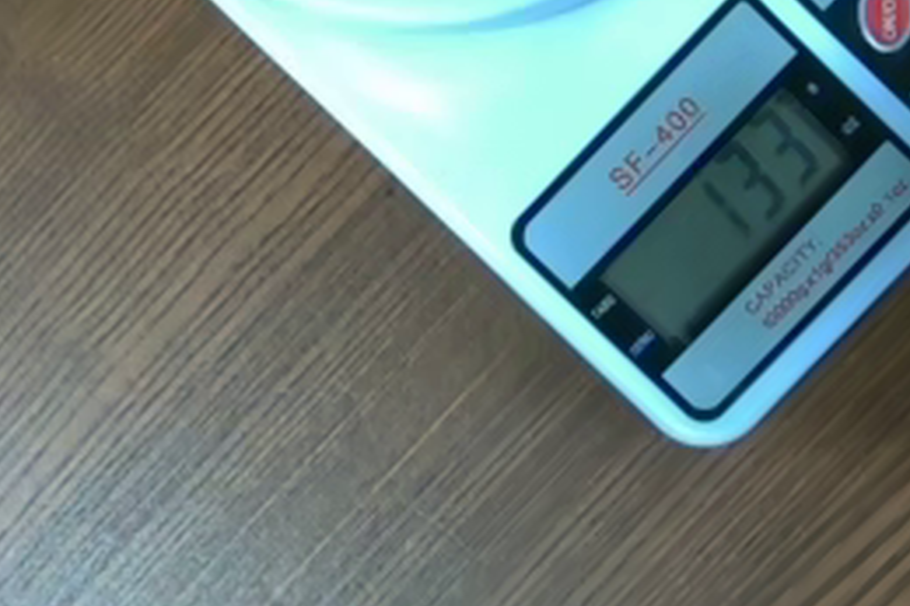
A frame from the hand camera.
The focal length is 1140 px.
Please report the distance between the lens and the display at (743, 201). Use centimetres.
The depth is 22.3 cm.

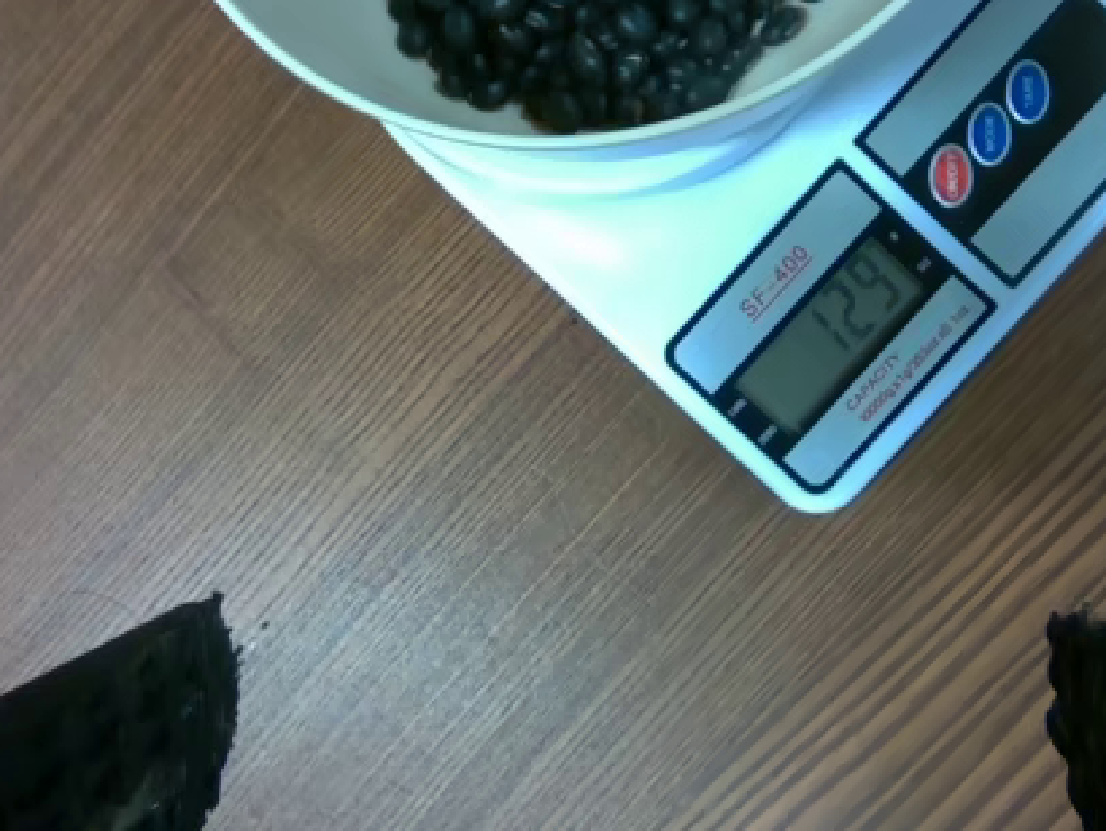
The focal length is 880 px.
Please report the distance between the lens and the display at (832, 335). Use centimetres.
The depth is 22.3 cm.

